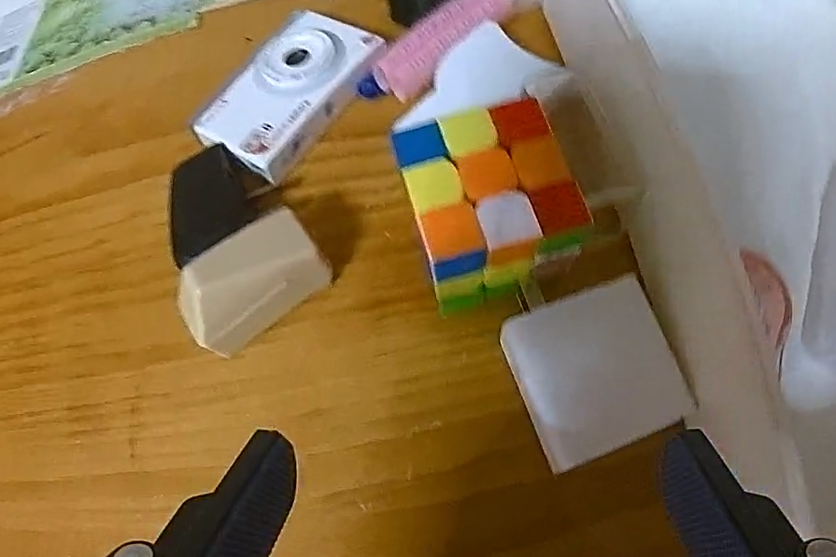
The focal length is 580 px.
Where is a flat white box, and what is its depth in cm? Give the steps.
Pixel: (598, 374)
Edges: (562, 298), (626, 445)
Size in the image = sqrt((626 - 562)^2 + (445 - 298)^2) = 160 px
Real size: about 5.5 cm
Depth = focal length * real size / size in the image = 580 * 5.5 / 160 = 19.9 cm
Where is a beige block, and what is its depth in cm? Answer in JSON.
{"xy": [252, 294], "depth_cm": 19.9}
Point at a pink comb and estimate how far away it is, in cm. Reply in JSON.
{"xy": [444, 30], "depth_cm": 25.7}
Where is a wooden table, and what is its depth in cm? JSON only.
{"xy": [33, 411], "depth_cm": 21.1}
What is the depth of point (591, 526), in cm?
20.0
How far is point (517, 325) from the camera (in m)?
0.20
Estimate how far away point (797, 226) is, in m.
0.24
